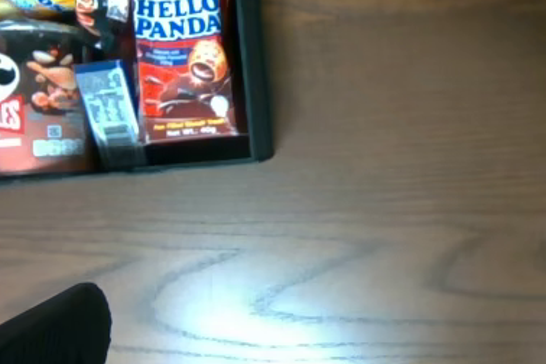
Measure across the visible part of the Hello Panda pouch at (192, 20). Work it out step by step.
Physical span: about 5.7 cm
Endpoints: (133, 26), (226, 17)
Span in the image = sqrt((226 - 133)^2 + (26 - 17)^2) = 93 px
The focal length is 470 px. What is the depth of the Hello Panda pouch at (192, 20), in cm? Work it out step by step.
Depth = focal length * physical span / span in the image = 470 * 5.7 / 93 = 28.8 cm
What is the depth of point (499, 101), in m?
0.374
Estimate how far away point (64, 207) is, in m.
0.371
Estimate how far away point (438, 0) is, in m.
0.373
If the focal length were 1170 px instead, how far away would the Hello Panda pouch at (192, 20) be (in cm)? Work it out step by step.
Depth = focal length * physical span / span in the image = 1170 * 5.7 / 93 = 71.7 cm
